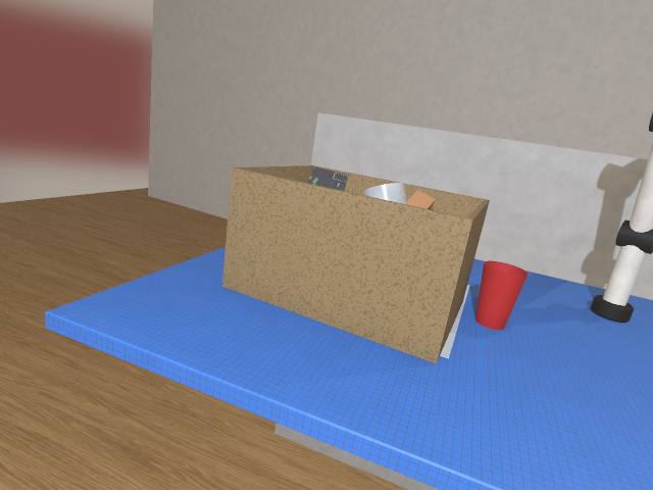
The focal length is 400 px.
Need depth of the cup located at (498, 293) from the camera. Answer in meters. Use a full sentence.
From where the picture was taken, the cup located at (498, 293) is about 0.725m away.
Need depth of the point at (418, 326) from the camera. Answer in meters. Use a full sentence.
From where the picture was taken, the point at (418, 326) is about 0.598m away.
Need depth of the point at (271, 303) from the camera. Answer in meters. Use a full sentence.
From where the picture was taken, the point at (271, 303) is about 0.707m away.
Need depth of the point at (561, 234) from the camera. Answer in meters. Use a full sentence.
From where the picture was taken, the point at (561, 234) is about 1.169m away.
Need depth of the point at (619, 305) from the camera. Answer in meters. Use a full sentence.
From where the picture was taken, the point at (619, 305) is about 0.883m away.
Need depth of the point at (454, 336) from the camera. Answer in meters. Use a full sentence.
From where the picture was taken, the point at (454, 336) is about 0.694m away.
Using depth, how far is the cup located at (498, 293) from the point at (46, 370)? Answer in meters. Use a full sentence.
The cup located at (498, 293) and the point at (46, 370) sit about 2.032m from each other.
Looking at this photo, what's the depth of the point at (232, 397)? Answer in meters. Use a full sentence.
The z-distance from the camera to the point at (232, 397) is 0.487m.
